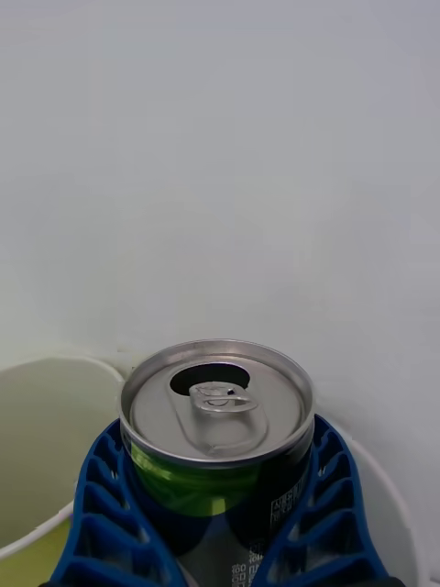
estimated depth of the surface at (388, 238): 8.5 inches
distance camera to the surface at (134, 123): 9.5 inches
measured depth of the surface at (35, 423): 15.9 inches
